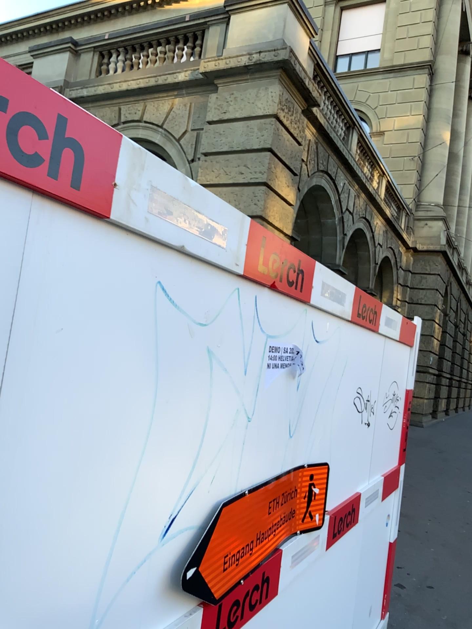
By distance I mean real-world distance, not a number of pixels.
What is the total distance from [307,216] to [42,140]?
3.57 ft

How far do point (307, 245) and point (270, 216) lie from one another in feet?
0.89

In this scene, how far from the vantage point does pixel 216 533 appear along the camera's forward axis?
1324 millimetres

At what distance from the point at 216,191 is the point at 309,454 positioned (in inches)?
43.6

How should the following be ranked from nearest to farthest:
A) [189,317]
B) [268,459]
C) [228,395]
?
[189,317]
[228,395]
[268,459]

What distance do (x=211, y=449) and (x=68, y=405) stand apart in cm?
53

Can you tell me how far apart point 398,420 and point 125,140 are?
9.60ft

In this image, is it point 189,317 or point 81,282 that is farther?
point 189,317

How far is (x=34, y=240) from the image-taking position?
79cm

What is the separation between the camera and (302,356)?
1.78 m

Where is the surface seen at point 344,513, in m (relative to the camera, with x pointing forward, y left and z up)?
(2.21, -0.46, -0.87)

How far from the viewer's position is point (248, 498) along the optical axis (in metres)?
1.49

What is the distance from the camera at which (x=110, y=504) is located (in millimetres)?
983

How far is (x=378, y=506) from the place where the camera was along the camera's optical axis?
3.14m

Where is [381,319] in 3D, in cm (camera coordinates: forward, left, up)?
(276, -77, -6)

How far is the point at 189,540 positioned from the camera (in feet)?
4.05

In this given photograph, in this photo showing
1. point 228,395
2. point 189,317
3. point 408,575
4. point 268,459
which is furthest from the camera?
point 408,575

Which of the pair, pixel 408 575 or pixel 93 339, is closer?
pixel 93 339

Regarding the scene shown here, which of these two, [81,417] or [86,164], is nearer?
[86,164]

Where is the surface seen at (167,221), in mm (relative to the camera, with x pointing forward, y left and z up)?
(1052, 136, 173)

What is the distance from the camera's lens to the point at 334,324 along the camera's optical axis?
6.88 ft

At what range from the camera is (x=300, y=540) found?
192 centimetres

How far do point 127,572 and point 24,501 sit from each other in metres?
0.36
